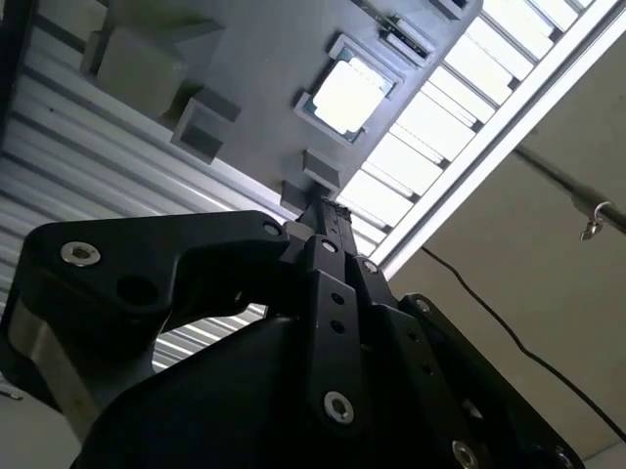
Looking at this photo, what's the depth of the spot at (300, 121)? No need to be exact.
Roughly 31 cm from the viewpoint.
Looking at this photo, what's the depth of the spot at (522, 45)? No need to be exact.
Roughly 29 cm from the viewpoint.
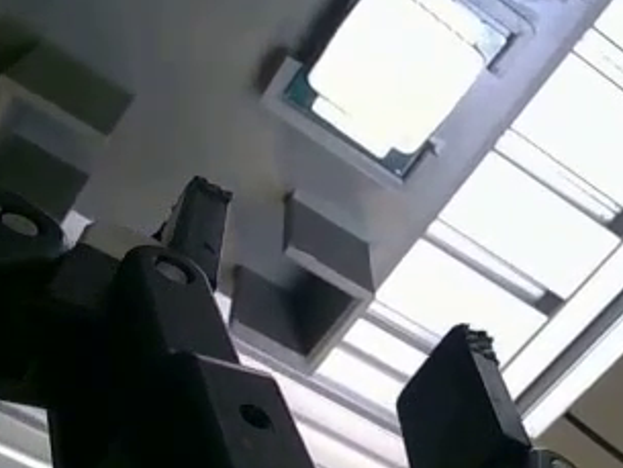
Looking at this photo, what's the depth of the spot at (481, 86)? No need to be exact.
Roughly 26 cm from the viewpoint.
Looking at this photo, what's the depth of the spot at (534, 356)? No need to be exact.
Roughly 32 cm from the viewpoint.
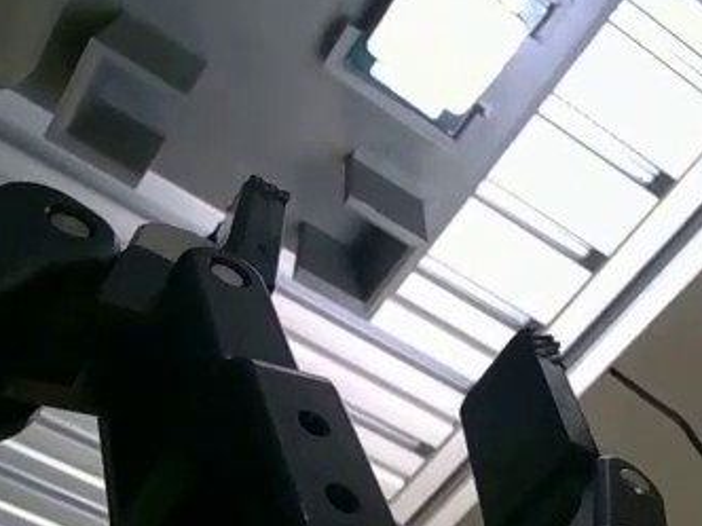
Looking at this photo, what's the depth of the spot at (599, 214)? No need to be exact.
Roughly 33 cm from the viewpoint.
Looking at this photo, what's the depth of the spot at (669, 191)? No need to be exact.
Roughly 33 cm from the viewpoint.
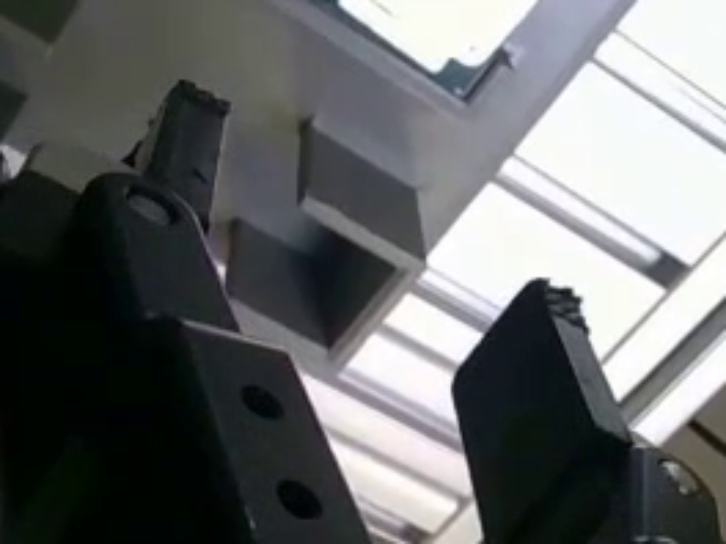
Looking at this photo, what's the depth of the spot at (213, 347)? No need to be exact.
Roughly 9 cm from the viewpoint.
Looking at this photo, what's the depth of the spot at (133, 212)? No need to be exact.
Roughly 11 cm from the viewpoint.
